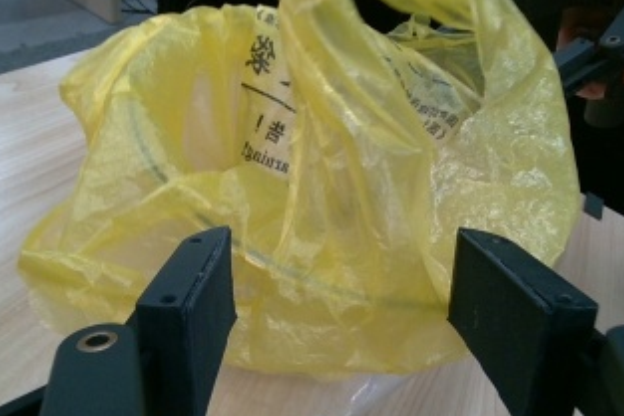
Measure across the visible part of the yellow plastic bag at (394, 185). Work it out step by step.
Real size ~ 18.9 cm
Endpoints: (78, 185), (577, 185)
Size in the image = 577 - 78 = 499 px
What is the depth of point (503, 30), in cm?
18.1
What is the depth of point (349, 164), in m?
0.14
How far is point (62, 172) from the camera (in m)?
0.31
